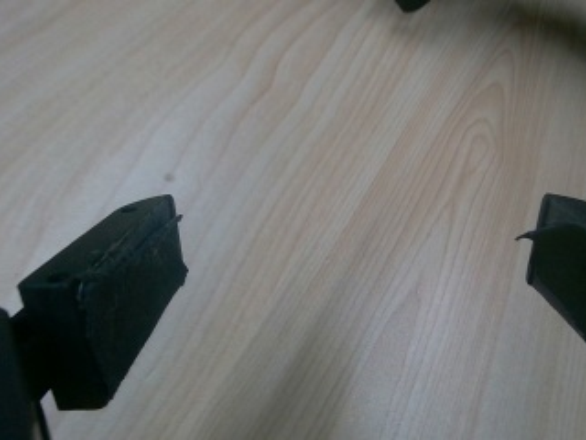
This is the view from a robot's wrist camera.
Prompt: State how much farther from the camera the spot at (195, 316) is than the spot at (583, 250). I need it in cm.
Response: About 7.4 centimetres

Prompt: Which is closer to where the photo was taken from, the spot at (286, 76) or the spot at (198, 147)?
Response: The spot at (198, 147)

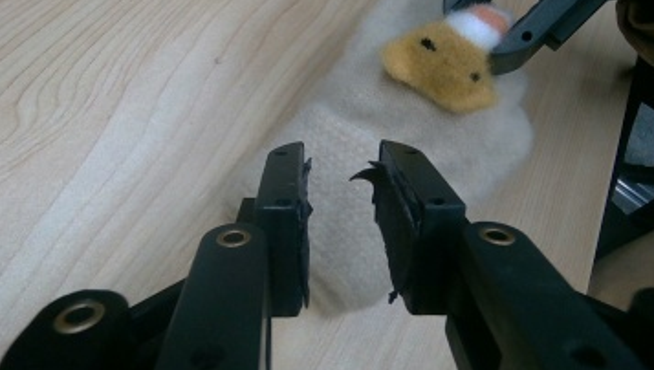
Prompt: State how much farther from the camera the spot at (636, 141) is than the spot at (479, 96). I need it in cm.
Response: About 115.5 centimetres

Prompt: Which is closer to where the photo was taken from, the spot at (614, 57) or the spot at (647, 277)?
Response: The spot at (647, 277)

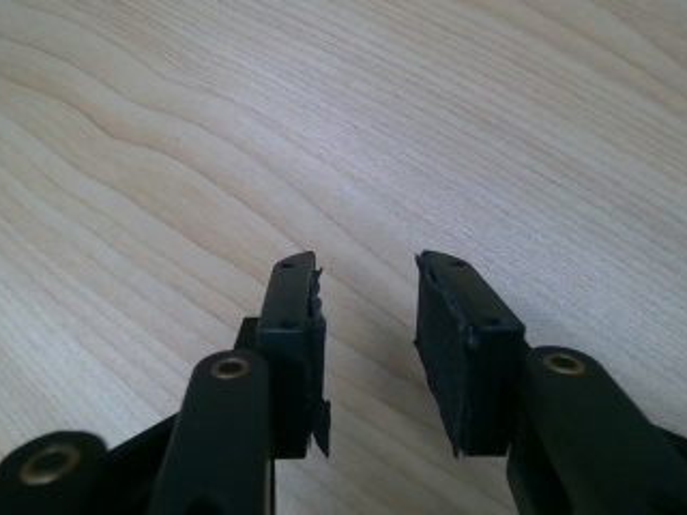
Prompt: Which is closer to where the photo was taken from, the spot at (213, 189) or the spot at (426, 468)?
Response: The spot at (426, 468)

